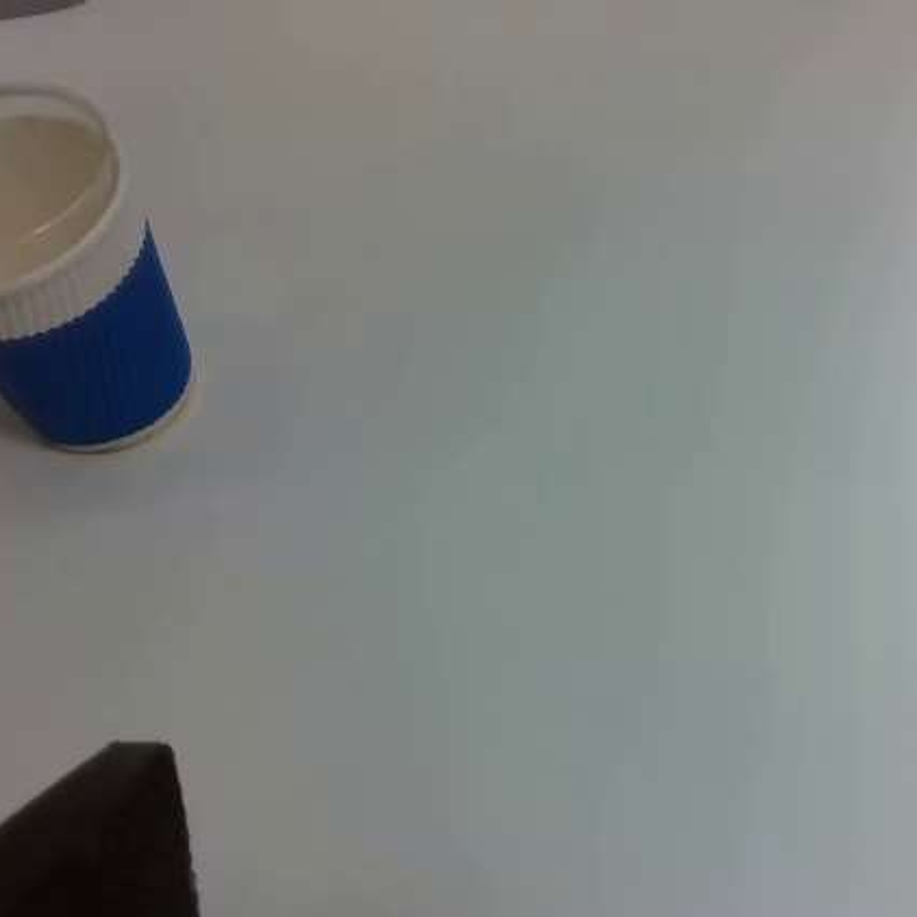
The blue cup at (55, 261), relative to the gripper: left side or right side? left
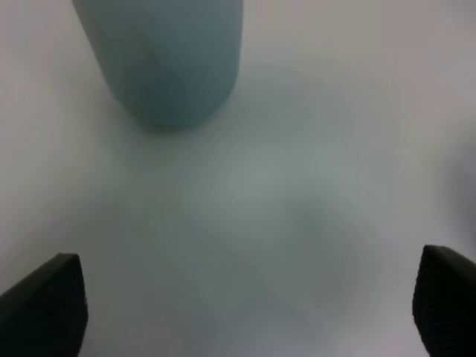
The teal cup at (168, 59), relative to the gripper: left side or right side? left
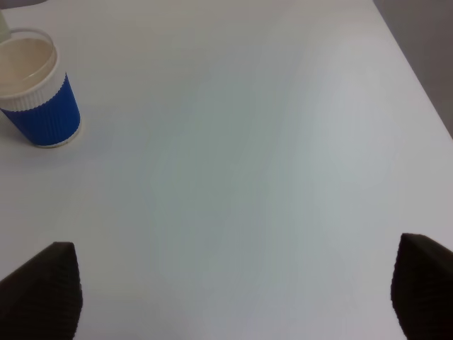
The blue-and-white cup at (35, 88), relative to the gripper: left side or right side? left
